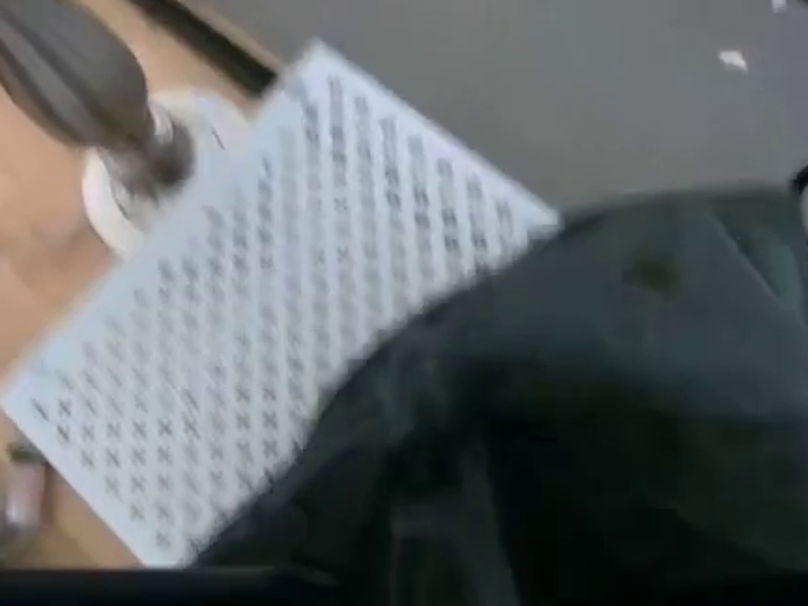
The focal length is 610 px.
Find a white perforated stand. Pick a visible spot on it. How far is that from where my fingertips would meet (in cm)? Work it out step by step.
Where the fingertips would meet: pixel (438, 443), depth ≈ 10.9 cm
White perforated stand: pixel (313, 240), depth ≈ 25.1 cm
Ahead = object depth - fingertip depth = 25.1 - 10.9 = 14.2 cm
Right of the fingertips ≈ -3.8 cm
Down from the fingertips ≈ -6.0 cm
Distance = sqrt(ahead^2 + right^2 + down^2) = sqrt(14.2^2 + (-3.8)^2 + (-6.0)^2) = 15.9 cm
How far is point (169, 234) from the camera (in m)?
0.262
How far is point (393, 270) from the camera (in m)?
0.242
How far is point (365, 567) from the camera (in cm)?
6.8
